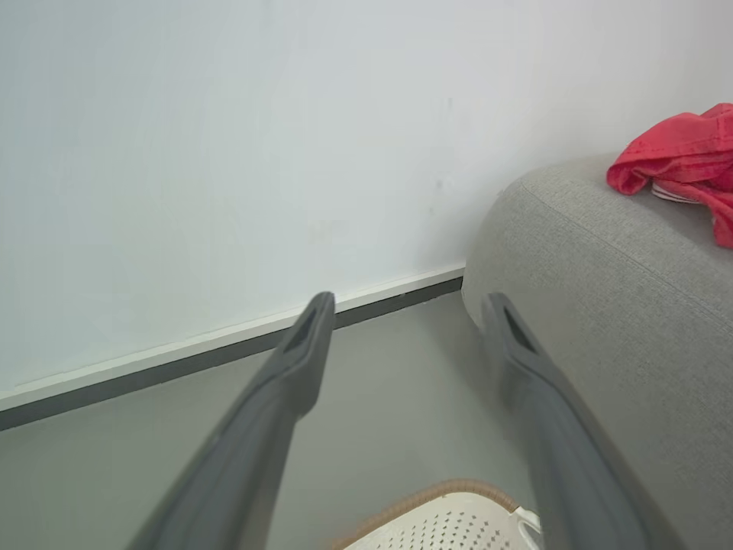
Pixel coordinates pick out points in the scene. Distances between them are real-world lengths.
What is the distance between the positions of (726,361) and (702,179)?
177 millimetres

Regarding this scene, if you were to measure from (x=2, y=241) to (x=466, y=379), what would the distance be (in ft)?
1.981

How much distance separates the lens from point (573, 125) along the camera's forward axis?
0.628 metres

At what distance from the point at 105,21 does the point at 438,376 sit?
22.81 inches

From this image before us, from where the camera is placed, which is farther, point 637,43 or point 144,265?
point 637,43

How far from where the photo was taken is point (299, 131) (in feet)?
1.496

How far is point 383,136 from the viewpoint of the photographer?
1.643 feet

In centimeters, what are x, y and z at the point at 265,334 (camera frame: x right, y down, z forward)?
(-15.9, 9.7, 61.0)

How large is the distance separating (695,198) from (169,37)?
1.715 ft

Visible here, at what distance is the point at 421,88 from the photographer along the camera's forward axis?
48.4cm

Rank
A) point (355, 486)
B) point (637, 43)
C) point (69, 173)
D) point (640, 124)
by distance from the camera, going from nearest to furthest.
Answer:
point (69, 173) < point (355, 486) < point (637, 43) < point (640, 124)

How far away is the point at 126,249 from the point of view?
45.6cm

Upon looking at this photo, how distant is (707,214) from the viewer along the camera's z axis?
1.138 feet

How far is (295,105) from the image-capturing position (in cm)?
43.8

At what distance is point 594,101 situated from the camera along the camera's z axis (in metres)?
0.614

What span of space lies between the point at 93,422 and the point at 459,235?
0.626 metres

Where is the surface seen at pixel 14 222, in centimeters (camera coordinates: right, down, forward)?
(-35.2, -5.2, 39.4)

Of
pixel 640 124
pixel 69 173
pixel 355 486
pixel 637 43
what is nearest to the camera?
pixel 69 173

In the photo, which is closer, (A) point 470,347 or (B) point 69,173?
(B) point 69,173

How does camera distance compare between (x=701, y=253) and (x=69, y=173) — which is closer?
(x=701, y=253)

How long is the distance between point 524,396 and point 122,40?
1.433ft

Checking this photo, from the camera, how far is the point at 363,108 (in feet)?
1.539

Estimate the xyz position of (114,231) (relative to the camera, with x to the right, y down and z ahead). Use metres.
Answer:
(-0.278, -0.048, 0.439)
